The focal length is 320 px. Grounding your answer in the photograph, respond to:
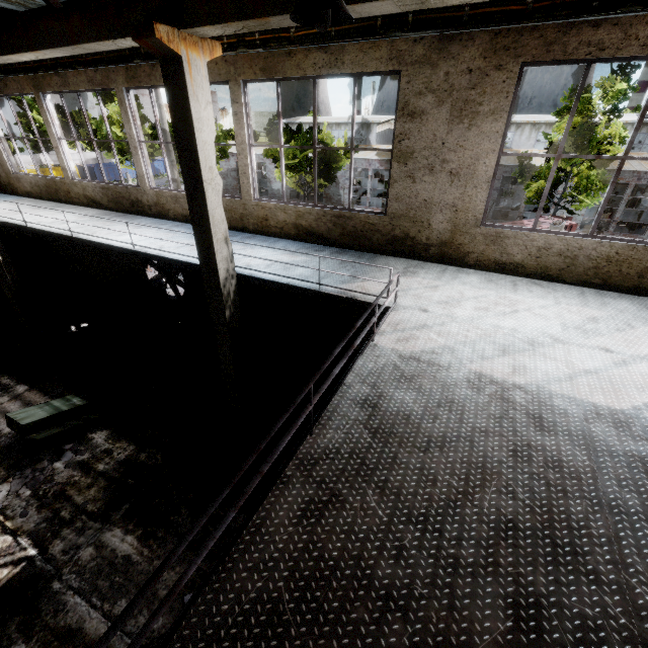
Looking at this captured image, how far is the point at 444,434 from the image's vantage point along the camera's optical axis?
3.22 metres

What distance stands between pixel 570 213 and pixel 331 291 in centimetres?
1965

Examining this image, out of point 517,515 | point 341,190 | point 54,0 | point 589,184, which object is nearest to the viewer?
point 517,515

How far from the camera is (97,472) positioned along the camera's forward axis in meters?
7.29

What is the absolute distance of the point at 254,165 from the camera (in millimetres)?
8531

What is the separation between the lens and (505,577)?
2.20 m

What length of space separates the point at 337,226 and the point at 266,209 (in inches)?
82.7

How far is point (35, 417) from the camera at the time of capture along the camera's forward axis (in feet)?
25.0

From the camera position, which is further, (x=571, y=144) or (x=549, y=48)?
(x=571, y=144)

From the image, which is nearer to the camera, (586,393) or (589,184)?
(586,393)

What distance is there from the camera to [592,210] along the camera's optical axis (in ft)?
104

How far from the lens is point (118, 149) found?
105ft

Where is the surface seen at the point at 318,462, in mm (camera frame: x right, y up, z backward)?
(-51, -1257, -2947)

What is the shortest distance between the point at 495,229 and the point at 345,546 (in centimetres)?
637

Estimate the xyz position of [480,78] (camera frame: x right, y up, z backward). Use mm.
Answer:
(2693, 4227, -5578)

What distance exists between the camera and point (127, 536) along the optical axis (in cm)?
616

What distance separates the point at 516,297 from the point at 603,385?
2.38 m

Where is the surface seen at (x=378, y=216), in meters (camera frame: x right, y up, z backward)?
(1.25, 2.48, -7.45)

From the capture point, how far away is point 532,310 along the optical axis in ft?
18.0

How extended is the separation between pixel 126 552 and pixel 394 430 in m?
5.95

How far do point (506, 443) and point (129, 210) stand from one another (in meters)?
12.8

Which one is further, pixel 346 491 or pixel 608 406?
pixel 608 406

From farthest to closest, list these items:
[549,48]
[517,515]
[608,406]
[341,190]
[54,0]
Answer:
[341,190] > [54,0] > [549,48] > [608,406] > [517,515]
